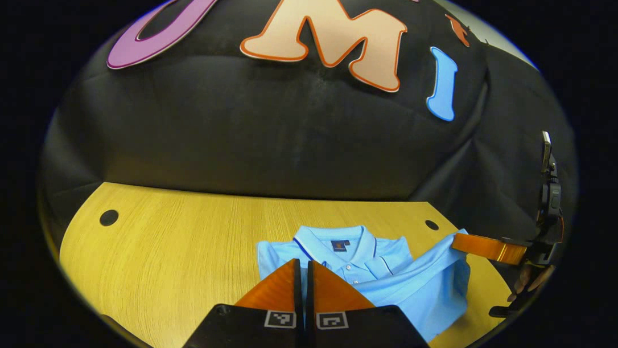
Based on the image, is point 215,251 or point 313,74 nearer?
point 215,251

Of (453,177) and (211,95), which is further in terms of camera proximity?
(453,177)

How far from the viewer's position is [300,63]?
25.6cm

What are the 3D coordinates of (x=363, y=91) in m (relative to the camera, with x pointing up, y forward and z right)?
(0.182, 0.310, 0.105)

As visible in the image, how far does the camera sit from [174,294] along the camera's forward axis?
5.11 inches

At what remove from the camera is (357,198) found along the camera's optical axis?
45.9 centimetres

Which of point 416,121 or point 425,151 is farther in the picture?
point 425,151

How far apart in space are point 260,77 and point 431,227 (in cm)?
56.7

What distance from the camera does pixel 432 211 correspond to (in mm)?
508

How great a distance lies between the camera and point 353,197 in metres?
0.453

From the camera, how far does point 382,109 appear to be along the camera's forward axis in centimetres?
33.9

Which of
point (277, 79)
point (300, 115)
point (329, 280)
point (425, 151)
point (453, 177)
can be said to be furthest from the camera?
point (453, 177)

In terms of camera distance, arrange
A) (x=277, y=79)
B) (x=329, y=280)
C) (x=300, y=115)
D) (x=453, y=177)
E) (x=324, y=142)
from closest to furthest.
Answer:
(x=329, y=280) < (x=277, y=79) < (x=300, y=115) < (x=324, y=142) < (x=453, y=177)

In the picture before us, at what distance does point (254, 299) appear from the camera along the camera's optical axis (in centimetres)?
7.5

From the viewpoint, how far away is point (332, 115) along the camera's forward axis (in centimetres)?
32.4

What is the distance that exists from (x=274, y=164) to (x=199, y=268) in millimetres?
249

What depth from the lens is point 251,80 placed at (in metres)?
0.255

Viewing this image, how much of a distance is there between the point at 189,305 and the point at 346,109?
434 mm

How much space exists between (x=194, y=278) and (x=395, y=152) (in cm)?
48.6

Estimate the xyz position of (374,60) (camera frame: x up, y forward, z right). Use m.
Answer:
(0.258, 0.278, 0.128)

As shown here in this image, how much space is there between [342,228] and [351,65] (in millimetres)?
353

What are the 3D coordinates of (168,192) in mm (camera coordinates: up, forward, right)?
(-40, 314, -311)

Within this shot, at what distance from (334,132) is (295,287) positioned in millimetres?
309
